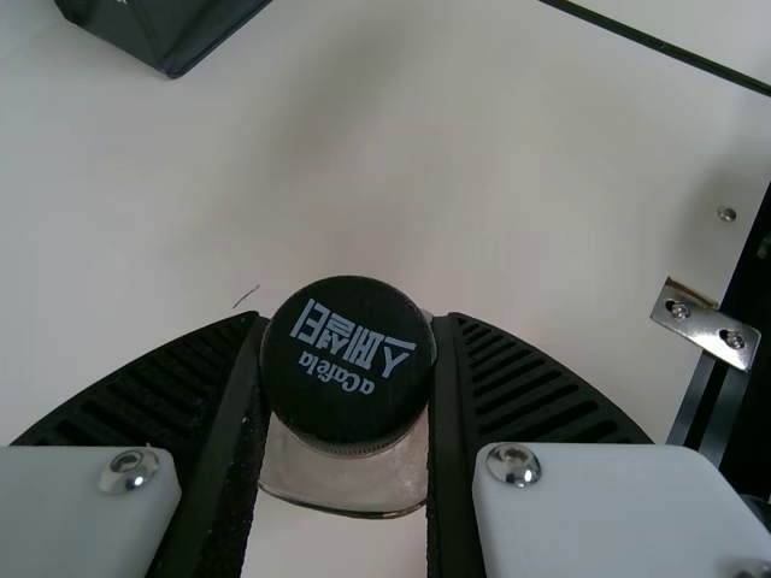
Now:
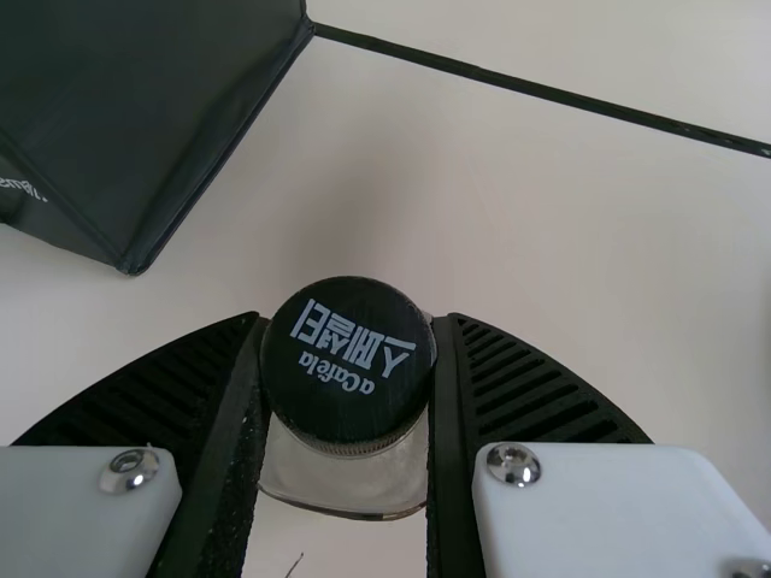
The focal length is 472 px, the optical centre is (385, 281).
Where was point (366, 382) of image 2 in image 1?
moved
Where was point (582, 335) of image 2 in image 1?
[523, 185]
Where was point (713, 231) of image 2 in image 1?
[663, 132]
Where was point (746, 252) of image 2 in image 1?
[686, 152]
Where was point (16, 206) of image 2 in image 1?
[88, 4]
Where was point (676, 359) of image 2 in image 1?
[598, 217]
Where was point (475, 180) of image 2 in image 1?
[467, 58]
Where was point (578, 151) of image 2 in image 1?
[564, 51]
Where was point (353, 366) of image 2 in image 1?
moved
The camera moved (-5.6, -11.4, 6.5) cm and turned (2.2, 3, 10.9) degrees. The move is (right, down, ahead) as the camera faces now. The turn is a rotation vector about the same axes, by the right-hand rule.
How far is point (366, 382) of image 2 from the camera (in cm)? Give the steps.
Same point in image 1: it moved, so can't triangulate
Depth by eye ≈ 10.2 cm
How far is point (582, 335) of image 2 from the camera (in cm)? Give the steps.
Same point in image 1: (523, 185)
Lens distortion: small
With the camera's turn undone = (523, 185) rotated by (-2.2, -3, -10.9) degrees = (477, 183)
Shift in y = 183 - 335 = -152 px
Pixels from centre = 183 - 281 = -98 px
Depth = (focal length · move down - pixels from centre · move ahead) / shift = (472 · (-11.4) - (-98) · 6.5) / (-152) = (-5380.8 - (-637)) / (-152) = -4743.8 / (-152) = 31.2 cm
